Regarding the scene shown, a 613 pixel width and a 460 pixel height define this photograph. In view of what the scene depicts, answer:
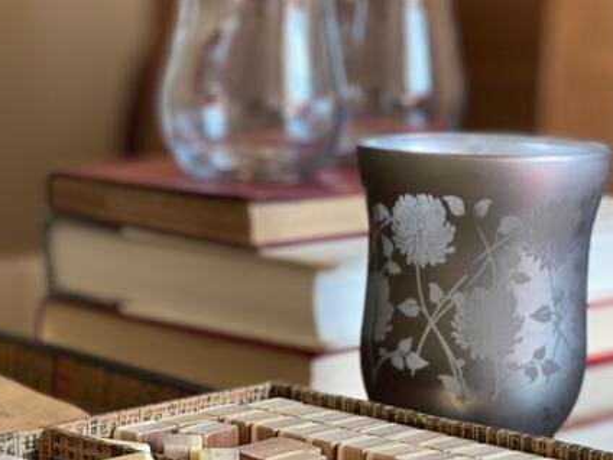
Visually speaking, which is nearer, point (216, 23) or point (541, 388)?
point (541, 388)

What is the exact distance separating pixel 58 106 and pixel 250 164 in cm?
199

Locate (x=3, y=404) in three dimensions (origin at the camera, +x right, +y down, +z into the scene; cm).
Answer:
(-12, 7, 70)

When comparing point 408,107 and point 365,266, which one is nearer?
point 365,266

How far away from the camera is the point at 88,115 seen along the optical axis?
2.93 meters

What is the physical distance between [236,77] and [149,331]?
136 mm

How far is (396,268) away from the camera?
0.68 meters

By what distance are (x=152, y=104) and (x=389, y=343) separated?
2.04 m

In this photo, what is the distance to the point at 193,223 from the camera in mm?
876

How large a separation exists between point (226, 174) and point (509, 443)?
375 mm

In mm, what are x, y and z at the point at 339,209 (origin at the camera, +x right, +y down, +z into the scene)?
(15, -10, 869)

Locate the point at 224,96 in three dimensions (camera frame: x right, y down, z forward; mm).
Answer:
(-41, -67, 931)

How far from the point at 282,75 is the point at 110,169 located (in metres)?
0.11

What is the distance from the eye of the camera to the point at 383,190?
0.68m

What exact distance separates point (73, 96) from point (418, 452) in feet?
7.77

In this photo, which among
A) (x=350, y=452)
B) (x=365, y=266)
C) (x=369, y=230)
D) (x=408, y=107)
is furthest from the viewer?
(x=408, y=107)

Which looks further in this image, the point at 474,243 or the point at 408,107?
the point at 408,107

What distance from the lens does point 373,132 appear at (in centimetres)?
106

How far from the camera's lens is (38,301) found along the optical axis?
3.80 feet

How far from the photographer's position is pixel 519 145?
0.73 metres

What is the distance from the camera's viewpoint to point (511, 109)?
265cm

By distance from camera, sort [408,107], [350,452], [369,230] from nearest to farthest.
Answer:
[350,452], [369,230], [408,107]

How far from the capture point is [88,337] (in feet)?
3.11
